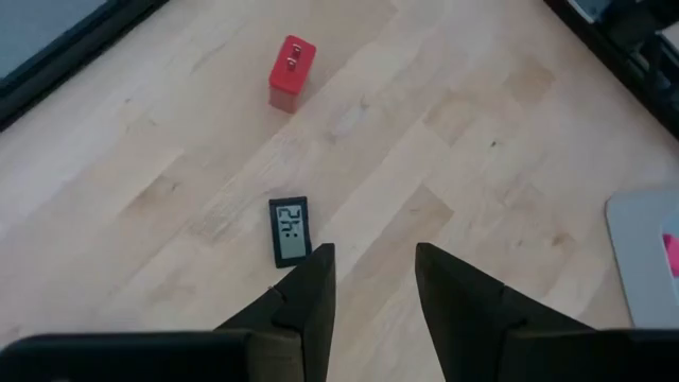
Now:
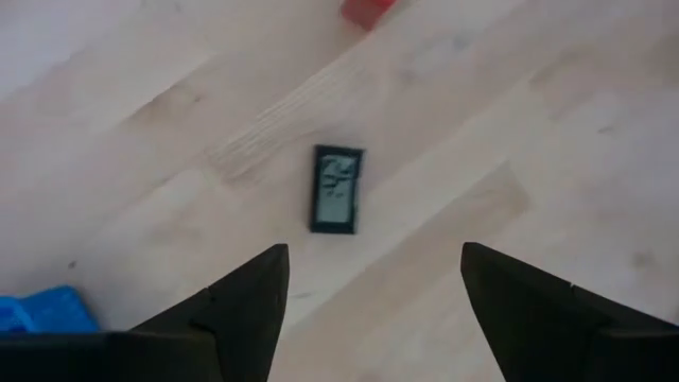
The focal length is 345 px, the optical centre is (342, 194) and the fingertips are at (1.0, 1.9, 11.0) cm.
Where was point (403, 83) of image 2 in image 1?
[328, 143]
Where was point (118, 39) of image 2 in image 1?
[111, 155]
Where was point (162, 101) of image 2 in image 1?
[149, 193]
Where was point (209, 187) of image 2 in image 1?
[193, 249]
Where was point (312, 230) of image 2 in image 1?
[279, 266]
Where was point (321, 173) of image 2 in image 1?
[278, 221]
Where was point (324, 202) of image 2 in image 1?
[284, 242]
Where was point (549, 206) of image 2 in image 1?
[468, 210]
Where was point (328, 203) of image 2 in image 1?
[287, 242]
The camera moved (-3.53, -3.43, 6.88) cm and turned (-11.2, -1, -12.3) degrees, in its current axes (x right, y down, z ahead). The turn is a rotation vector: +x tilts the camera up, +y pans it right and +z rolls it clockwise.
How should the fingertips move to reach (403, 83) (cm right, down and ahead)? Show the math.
In image 1: (328, 143)
Lens distortion: small
Corrected for the turn = (328, 143) rotated by (11.2, 1, 12.3) degrees = (353, 70)
Parallax in x = 353 − 403 = -50 px
Pixels from centre = 353 − 342 = 11 px
Depth = (focal length × move right − pixels from centre × move ahead) / parallax = (345 × (-3.53) − 11 × 6.88) / (-50) = (-1217.85 − 75.68) / (-50) = -1293.53 / (-50) = 25.9 cm
Right of the camera = (x − centre x) × depth / focal length = (403 − 342) × 25.9 / 345 = 4.6 cm
Down from the camera = (y − centre y) × depth / focal length = (83 − 194) × 25.9 / 345 = -8.3 cm
Offset = (right, down, depth) − fingertips = (4.6, -8.3, 25.9) − (1.0, 1.9, 11.0) = (3.6, -10.2, 14.9) cm
Between the fingers? no
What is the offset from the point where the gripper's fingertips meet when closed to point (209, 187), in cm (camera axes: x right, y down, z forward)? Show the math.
In image 1: (193, 249)
Lens distortion: small
Corrected for the turn = (193, 249) rotated by (11.2, 1, 12.3) degrees = (199, 150)
Parallax in y = 150 − 187 = -37 px
Pixels from centre = 150 − 194 = -44 px
Depth = (focal length × move down − pixels from centre × move ahead) / parallax = (345 × (-3.43) − (-44) × 6.88) / (-37) = (-1183.35 − (-302.72)) / (-37) = -880.63 / (-37) = 23.8 cm
Right of the camera = (x − centre x) × depth / focal length = (209 − 342) × 23.8 / 345 = -9.2 cm
Down from the camera = (y − centre y) × depth / focal length = (187 − 194) × 23.8 / 345 = -0.5 cm
Offset = (right, down, depth) − fingertips = (-9.2, -0.5, 23.8) − (1.0, 1.9, 11.0) = (-10.2, -2.4, 12.8) cm
Between the fingers? no
